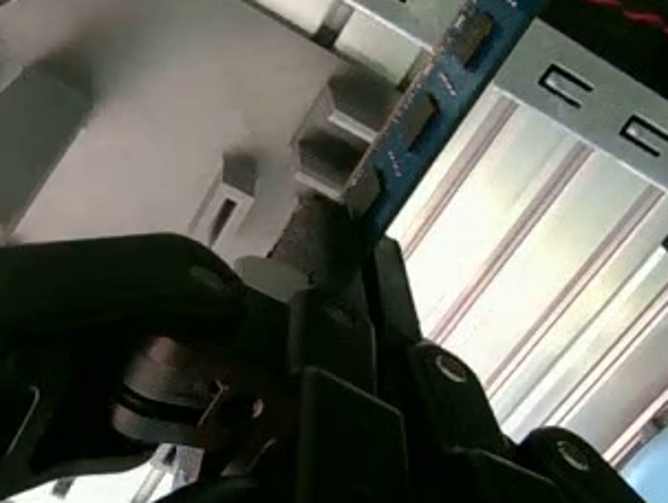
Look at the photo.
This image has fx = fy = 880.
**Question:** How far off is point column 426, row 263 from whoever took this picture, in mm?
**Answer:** It's 397mm away.

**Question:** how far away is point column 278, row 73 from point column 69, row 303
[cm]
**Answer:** Best guess: 26.5cm.

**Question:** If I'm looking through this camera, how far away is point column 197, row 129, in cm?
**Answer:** About 35.9cm.

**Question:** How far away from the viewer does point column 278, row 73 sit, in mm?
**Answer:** About 352mm.

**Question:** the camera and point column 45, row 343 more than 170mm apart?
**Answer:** Nope.

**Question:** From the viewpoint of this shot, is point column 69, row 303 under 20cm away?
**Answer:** Yep.

